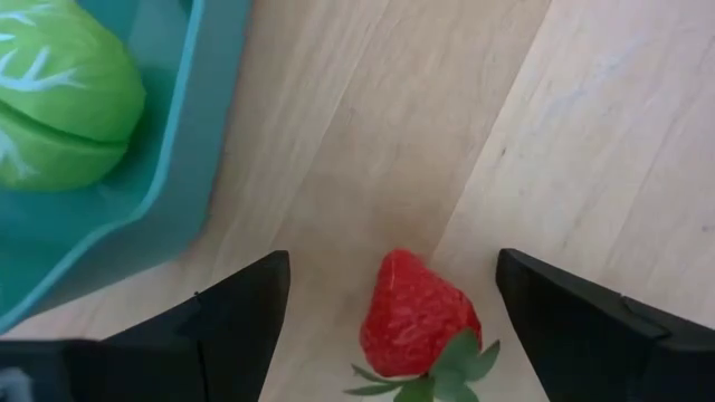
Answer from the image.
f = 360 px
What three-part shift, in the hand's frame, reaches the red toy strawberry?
right: 0.4 cm, then down: 0.3 cm, then back: 2.6 cm
